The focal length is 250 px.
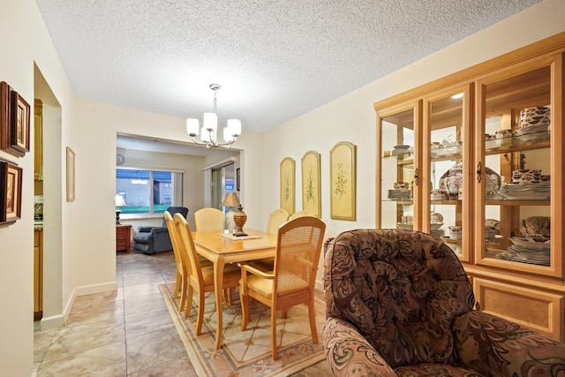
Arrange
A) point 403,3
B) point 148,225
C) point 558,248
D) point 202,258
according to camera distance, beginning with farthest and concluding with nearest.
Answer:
1. point 148,225
2. point 202,258
3. point 403,3
4. point 558,248

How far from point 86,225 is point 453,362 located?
3866 mm

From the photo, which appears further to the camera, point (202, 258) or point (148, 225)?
point (148, 225)

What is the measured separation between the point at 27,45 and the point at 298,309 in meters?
3.03

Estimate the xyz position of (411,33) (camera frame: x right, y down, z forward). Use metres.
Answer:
(0.97, -1.17, 1.89)

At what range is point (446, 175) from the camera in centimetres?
186

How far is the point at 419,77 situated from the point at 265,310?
108 inches

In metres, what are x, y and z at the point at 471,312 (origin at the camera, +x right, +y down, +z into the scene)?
(0.91, 0.60, 1.21)

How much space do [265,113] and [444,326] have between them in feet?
10.6

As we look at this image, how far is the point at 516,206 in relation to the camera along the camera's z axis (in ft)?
5.01

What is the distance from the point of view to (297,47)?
207 centimetres

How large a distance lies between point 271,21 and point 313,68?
0.75 meters

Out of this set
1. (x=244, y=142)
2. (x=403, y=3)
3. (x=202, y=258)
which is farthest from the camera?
(x=244, y=142)

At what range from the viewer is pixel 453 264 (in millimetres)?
1320

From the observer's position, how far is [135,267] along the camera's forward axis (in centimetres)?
441

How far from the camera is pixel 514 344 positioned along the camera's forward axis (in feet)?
3.30

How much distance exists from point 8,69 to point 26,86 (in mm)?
296

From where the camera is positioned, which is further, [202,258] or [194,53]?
[202,258]

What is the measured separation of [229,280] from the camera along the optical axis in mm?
2352

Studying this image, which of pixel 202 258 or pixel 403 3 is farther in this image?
pixel 202 258

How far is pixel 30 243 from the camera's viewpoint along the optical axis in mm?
1563

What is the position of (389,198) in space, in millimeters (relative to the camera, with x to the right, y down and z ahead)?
(941, 85, 2213)

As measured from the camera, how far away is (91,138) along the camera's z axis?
3.24m
